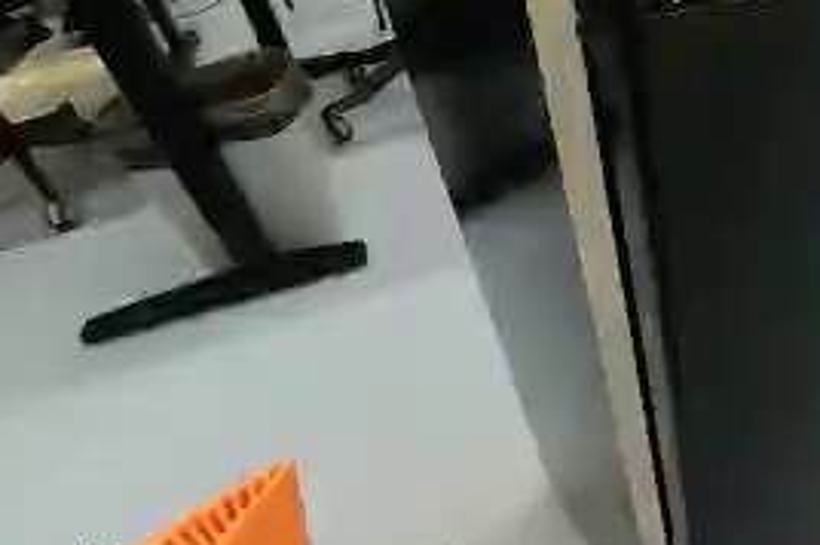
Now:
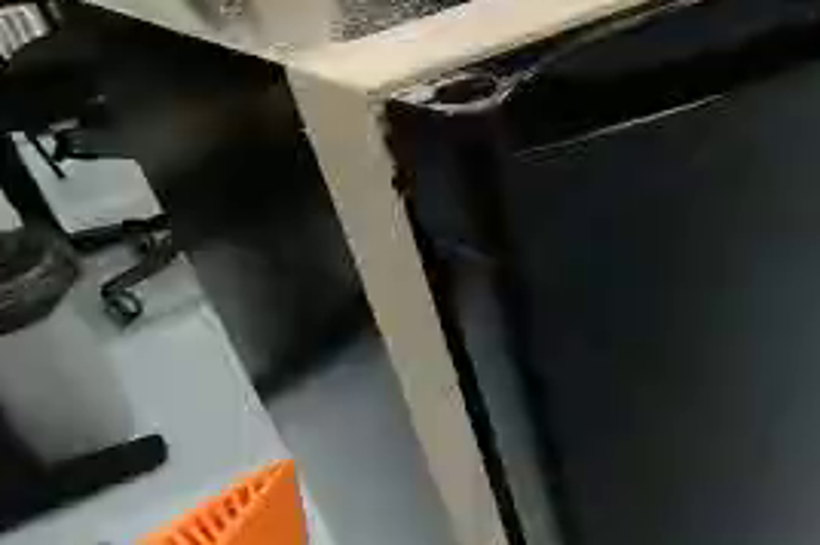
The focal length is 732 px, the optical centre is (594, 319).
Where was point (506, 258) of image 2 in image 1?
[642, 85]
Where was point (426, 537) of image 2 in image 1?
[571, 311]
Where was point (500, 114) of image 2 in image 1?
out of view
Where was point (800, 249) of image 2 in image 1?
out of view
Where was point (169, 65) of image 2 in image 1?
out of view
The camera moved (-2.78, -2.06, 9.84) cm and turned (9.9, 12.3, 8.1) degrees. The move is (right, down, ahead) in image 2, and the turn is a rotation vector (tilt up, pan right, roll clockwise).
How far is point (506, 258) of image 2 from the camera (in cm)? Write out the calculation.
Same point in image 1: (642, 85)
Lens distortion: small
Without the rotation = (642, 85) rotated by (-9.9, -12.3, -8.1) degrees = (461, 223)
Shift in x = 461 - 506 = -45 px
Pixels from centre = 461 - 594 = -133 px
Depth = (focal length * move right - pixels from centre * move ahead) / shift = (732 * (-2.78) - (-133) * 9.84) / (-45) = (-2034.96 - (-1308.72)) / (-45) = -726.24 / (-45) = 16.1 cm
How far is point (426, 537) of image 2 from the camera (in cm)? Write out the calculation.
Same point in image 1: (571, 311)
Lens distortion: small
Without the rotation = (571, 311) rotated by (-9.9, -12.3, -8.1) degrees = (417, 455)
Shift in y = 455 - 537 = -82 px
Pixels from centre = 455 - 319 = 136 px
Depth = (focal length * move down - pixels from centre * move ahead) / shift = (732 * (-2.06) - 136 * 9.84) / (-82) = (-1507.92 - 1338.24) / (-82) = -2846.16 / (-82) = 34.7 cm
